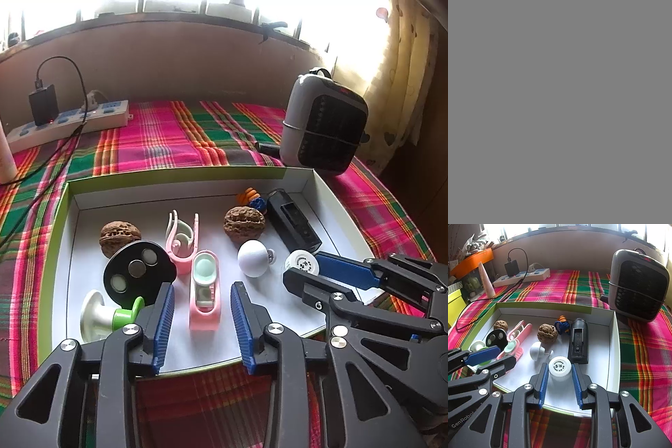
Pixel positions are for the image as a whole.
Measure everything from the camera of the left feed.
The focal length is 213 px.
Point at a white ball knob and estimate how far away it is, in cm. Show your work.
Pixel: (253, 258)
Edges: (241, 246), (267, 269)
Span in pixels = √((267 - 241)² + (269 - 246)²) = 35 px
Real span ≈ 2.4 cm
Distance from the camera = focal length · real span / span in pixels = 213 · 2.4 / 35 = 14.6 cm
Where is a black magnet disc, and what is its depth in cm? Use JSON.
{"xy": [138, 276], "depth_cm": 11.9}
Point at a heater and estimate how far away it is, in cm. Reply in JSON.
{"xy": [323, 124], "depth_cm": 19.4}
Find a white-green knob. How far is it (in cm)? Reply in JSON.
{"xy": [102, 315], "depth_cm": 9.7}
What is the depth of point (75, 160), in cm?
22.5
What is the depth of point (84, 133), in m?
0.273
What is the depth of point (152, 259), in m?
0.132
